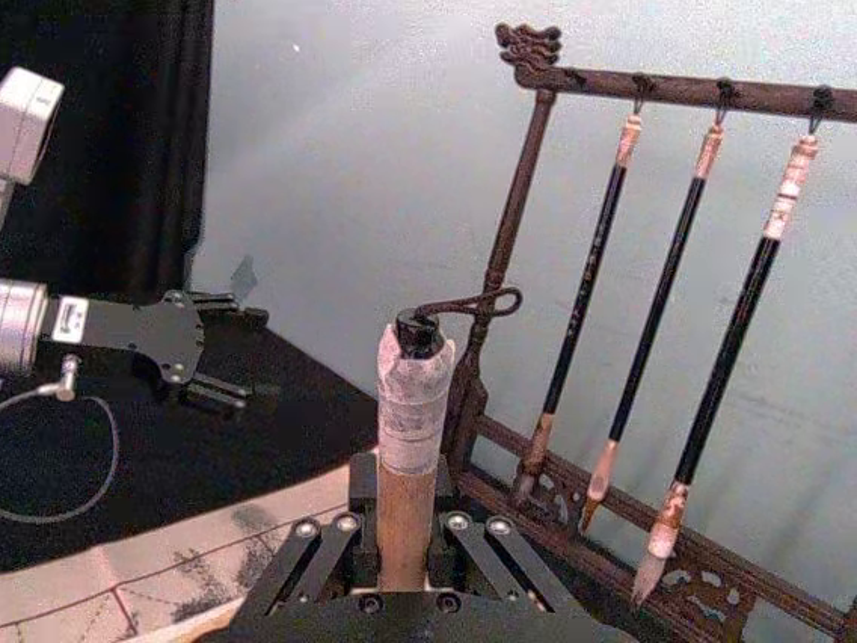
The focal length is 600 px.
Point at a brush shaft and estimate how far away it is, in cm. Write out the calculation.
Location: (768, 246)
Edge pixels: (680, 482), (771, 239)
Size in pixels = sqrt((771 - 680)^2 + (482 - 239)^2) = 259 px
Physical size ≈ 13.4 cm
Distance from the camera = focal length * physical size / size in pixels = 600 * 13.4 / 259 = 31.0 cm
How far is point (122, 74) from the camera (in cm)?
90.3
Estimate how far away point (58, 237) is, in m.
0.909
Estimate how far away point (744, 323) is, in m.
0.294
